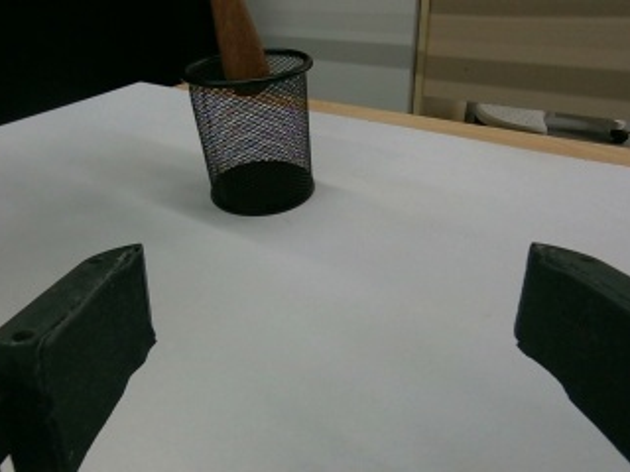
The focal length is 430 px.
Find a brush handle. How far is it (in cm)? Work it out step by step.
Location: (237, 38)
Opposite edges: (217, 42), (257, 34)
Span in the image = sqrt((257 - 217)^2 + (42 - 34)^2) = 41 px
True span ≈ 2.9 cm
Depth = focal length * true span / span in the image = 430 * 2.9 / 41 = 30.4 cm
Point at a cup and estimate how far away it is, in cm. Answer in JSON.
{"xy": [256, 134], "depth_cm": 28.3}
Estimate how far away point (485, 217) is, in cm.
29.2
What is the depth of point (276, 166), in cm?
29.8
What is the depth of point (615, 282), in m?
0.08
